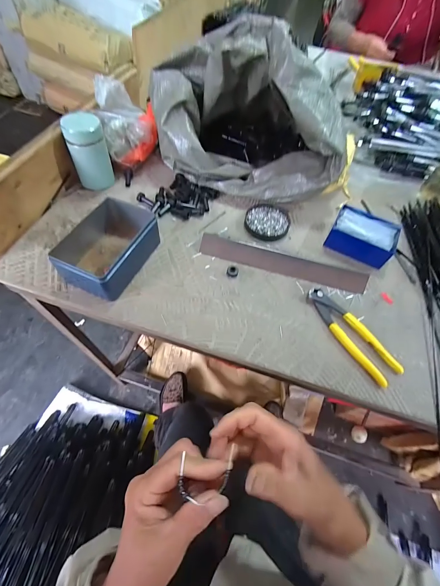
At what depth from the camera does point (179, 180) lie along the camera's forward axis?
57.1 centimetres

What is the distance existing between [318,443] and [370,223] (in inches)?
31.34

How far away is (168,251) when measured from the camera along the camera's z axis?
0.476 meters

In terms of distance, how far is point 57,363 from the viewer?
3.800 feet

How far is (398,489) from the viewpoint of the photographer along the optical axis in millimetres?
975

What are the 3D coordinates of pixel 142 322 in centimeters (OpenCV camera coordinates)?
(-11.3, 4.4, 40.0)

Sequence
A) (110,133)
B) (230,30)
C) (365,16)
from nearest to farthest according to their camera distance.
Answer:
(230,30)
(110,133)
(365,16)

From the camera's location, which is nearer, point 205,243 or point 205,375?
point 205,243

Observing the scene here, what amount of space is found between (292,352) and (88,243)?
0.375 metres

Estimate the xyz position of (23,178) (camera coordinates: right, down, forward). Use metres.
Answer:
(-0.312, -0.182, 0.434)

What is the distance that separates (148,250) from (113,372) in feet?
2.315

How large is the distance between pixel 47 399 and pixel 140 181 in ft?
3.348

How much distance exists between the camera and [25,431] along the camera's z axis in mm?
1029

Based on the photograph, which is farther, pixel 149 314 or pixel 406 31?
pixel 406 31

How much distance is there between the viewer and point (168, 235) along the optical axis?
19.57 inches

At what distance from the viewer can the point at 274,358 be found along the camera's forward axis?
0.385m

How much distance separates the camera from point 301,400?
3.389 ft

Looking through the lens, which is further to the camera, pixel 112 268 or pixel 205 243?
pixel 205 243

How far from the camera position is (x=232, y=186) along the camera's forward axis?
1.769 ft

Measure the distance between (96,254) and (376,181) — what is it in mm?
655

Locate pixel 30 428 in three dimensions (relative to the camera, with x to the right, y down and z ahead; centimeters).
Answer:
(-70.9, 50.7, 102.7)

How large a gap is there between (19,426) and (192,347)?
1093 millimetres

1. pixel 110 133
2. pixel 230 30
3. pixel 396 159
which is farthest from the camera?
pixel 396 159
